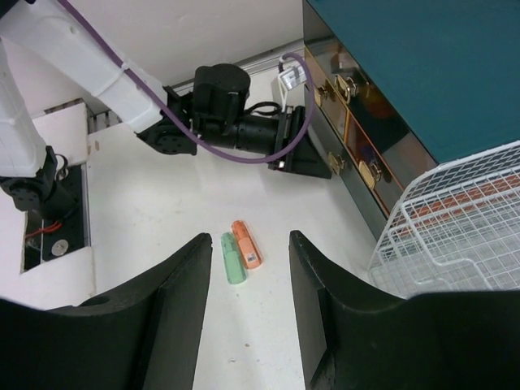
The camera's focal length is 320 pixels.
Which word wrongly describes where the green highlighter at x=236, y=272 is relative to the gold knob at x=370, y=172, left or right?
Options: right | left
right
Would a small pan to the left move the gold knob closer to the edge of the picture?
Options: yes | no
yes
